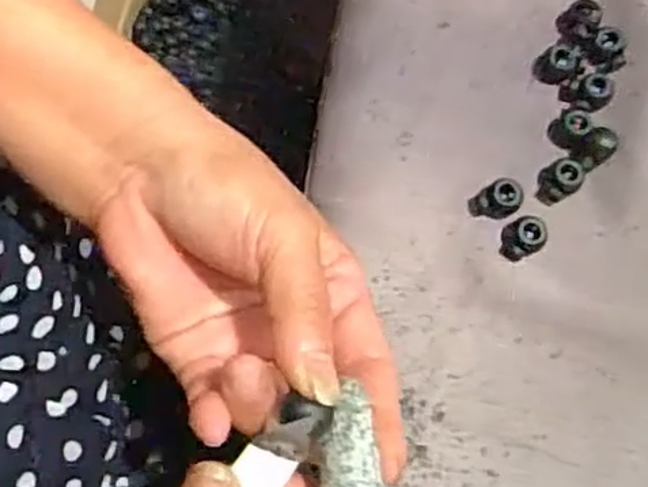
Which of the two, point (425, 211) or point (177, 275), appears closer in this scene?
point (177, 275)

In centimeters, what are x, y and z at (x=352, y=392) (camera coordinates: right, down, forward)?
(0.9, 4.5, 25.8)

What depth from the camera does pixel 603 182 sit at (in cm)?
36.7

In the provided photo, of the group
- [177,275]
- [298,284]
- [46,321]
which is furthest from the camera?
[46,321]

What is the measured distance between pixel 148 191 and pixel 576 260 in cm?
18.4

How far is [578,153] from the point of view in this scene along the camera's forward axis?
36.9 centimetres

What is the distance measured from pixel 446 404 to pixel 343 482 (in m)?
0.098

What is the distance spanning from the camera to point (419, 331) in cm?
34.8

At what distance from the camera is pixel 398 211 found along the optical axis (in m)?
0.360

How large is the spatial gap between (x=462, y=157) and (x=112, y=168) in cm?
15.7

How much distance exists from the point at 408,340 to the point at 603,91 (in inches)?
5.62

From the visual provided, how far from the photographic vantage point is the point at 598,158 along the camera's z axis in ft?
1.205

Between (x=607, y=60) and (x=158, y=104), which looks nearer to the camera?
(x=158, y=104)

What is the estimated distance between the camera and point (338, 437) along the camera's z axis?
10.03 inches

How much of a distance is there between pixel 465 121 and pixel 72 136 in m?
0.173

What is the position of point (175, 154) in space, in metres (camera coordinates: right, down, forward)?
(-0.049, -0.030, 0.278)

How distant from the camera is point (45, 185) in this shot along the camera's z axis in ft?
0.962

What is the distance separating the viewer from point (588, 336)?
13.69 inches

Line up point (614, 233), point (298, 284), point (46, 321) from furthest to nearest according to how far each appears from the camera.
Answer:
point (614, 233) → point (46, 321) → point (298, 284)

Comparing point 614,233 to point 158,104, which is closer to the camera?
point 158,104

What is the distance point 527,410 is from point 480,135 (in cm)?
12.0

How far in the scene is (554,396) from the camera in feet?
1.126

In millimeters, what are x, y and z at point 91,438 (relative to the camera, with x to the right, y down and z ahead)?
(-89, 75, 321)
